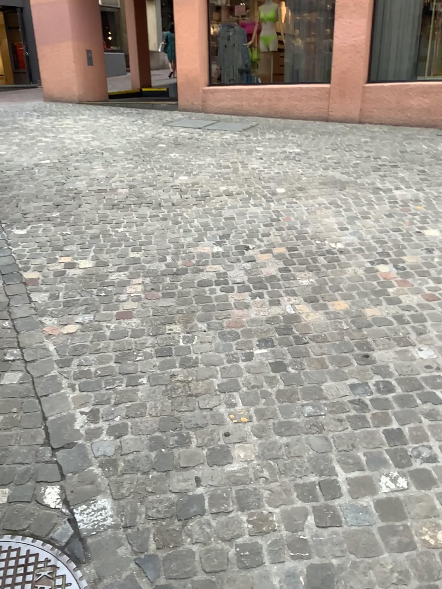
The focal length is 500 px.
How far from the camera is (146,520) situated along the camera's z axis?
67.3 inches

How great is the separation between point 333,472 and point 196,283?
1.66m

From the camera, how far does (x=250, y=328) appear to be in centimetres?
273

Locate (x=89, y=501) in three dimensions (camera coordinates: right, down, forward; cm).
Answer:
(-46, 73, 178)

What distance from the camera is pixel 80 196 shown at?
192 inches

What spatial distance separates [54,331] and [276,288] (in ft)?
4.39

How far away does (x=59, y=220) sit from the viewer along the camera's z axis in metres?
4.35

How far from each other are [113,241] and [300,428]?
2.38 meters

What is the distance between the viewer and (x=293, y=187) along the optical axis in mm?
4973

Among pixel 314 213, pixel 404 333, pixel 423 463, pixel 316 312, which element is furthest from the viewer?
pixel 314 213

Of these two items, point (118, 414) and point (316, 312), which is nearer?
point (118, 414)

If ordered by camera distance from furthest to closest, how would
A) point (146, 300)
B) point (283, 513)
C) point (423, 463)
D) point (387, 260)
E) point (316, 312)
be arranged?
point (387, 260) > point (146, 300) > point (316, 312) > point (423, 463) > point (283, 513)

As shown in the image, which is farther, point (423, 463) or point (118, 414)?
point (118, 414)

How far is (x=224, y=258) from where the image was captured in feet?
11.7

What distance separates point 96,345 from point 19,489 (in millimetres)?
931

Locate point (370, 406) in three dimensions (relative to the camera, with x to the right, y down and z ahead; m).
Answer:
(0.64, 0.48, 2.15)

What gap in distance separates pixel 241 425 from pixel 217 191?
3.23 m

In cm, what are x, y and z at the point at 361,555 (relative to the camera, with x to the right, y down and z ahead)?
(44, 81, 157)

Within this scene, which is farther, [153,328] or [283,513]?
[153,328]

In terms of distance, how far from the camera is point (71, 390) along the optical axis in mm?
2317

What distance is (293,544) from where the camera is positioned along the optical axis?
161cm

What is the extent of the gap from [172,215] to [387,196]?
1.98 metres

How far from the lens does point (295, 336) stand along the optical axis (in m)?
2.65
